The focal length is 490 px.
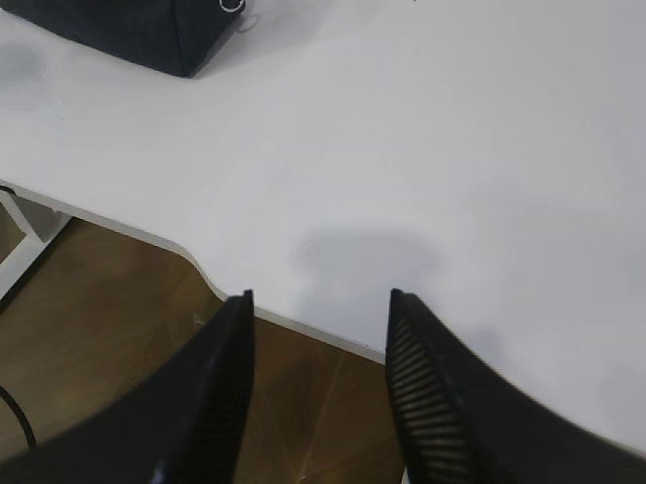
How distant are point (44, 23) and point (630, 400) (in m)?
0.58

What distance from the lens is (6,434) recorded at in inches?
38.60

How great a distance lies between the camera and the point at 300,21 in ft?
1.73

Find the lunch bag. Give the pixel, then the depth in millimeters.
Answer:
(122,30), 437 millimeters

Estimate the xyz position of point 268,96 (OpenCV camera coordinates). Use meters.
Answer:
(-0.052, -0.117, 0.459)

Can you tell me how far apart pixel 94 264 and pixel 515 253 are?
1.09 m

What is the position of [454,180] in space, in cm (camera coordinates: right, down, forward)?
(10.8, -3.5, 41.4)

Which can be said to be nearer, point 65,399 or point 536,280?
point 536,280

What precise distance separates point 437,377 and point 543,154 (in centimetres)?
40.4

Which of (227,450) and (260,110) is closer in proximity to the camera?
(227,450)

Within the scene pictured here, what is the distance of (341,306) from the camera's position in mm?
342

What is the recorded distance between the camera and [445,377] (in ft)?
0.27

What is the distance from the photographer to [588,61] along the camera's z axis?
518 millimetres

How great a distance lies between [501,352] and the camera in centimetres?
33.1

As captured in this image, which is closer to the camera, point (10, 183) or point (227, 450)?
point (227, 450)

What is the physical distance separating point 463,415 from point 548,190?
1.266 ft

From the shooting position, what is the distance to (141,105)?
1.444 ft

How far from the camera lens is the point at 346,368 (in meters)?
1.11
